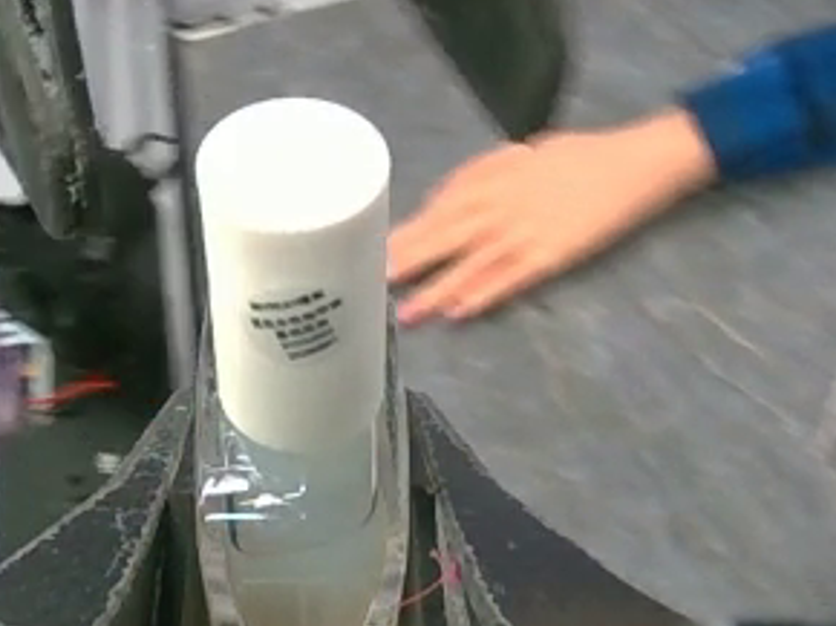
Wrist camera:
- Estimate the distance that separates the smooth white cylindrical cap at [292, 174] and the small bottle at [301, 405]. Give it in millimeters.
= 23
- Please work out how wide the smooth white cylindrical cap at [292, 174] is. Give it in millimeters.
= 14
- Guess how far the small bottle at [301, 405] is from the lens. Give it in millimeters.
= 100
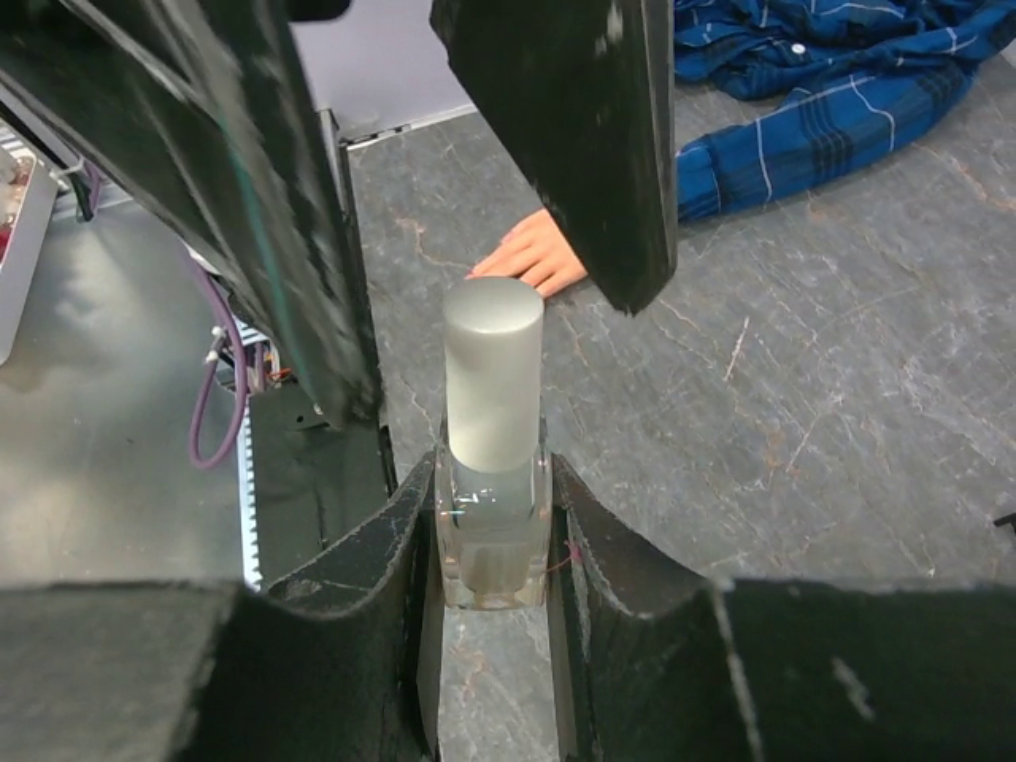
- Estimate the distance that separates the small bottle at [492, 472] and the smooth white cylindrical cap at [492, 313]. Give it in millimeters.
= 28
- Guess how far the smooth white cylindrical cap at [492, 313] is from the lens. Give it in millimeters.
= 92
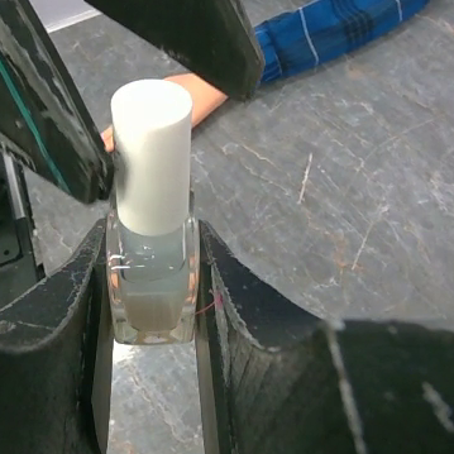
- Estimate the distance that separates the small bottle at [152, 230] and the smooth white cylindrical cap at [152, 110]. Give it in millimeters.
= 28
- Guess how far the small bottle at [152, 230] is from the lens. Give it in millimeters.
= 105
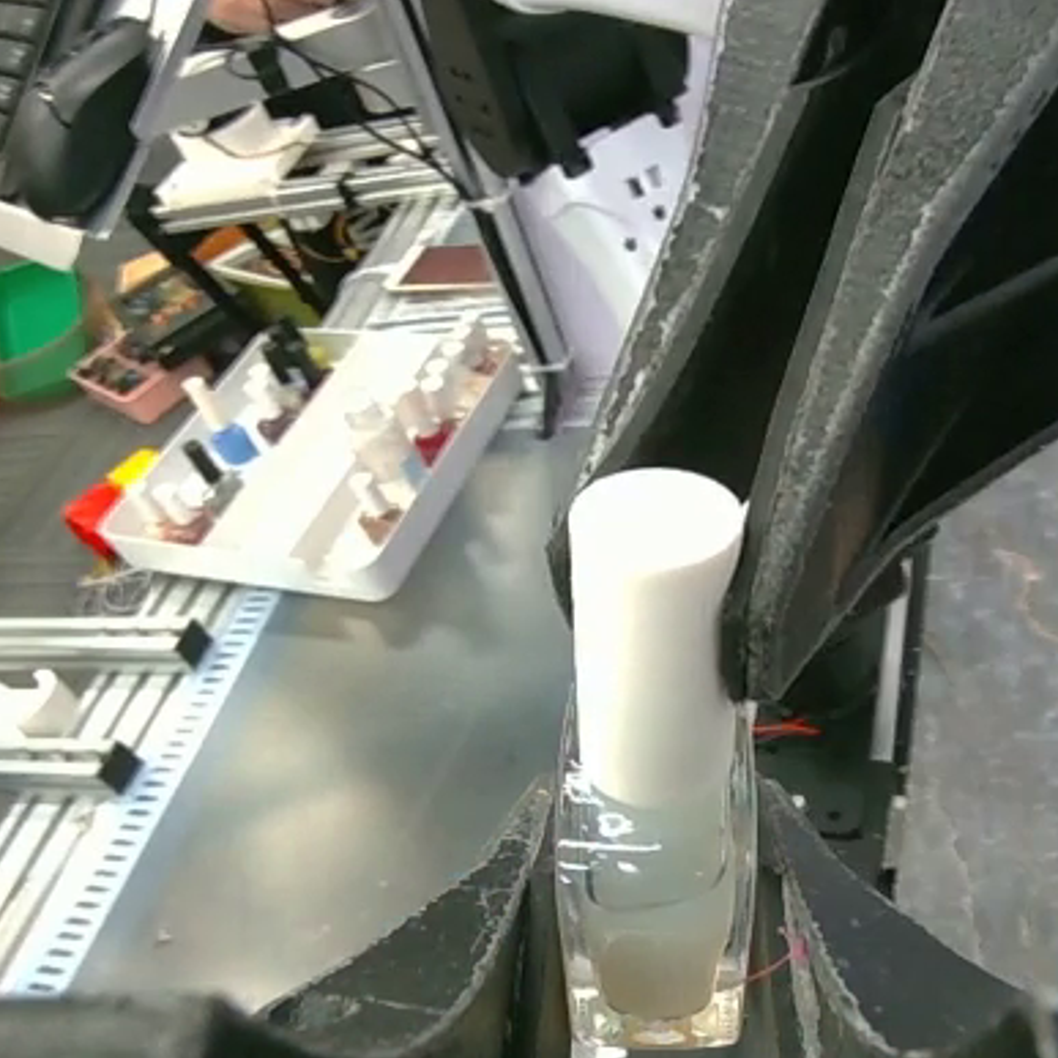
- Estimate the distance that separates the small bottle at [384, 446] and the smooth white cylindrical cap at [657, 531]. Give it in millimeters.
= 718
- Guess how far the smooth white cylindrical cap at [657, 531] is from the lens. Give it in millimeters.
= 92
